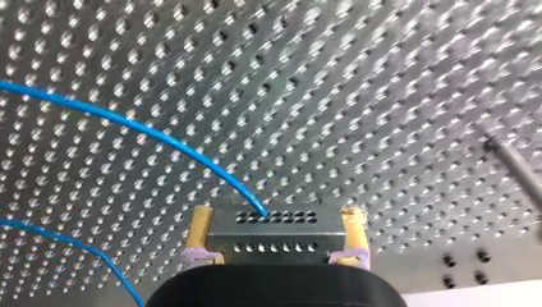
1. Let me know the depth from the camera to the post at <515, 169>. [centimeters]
The depth is 26 cm.
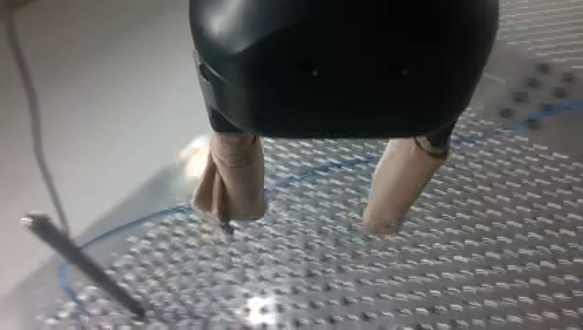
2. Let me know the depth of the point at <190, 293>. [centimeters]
The depth is 37 cm.
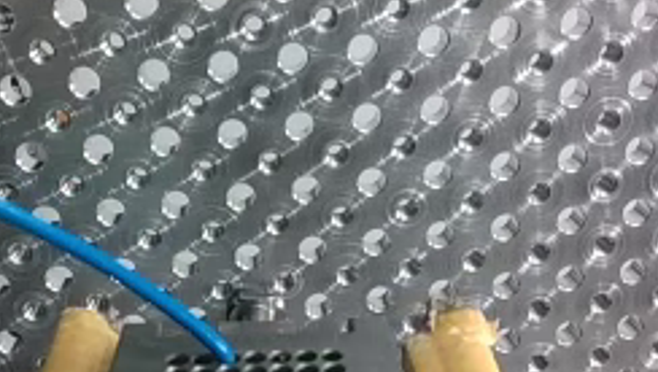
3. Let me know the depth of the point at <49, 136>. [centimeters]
The depth is 23 cm.
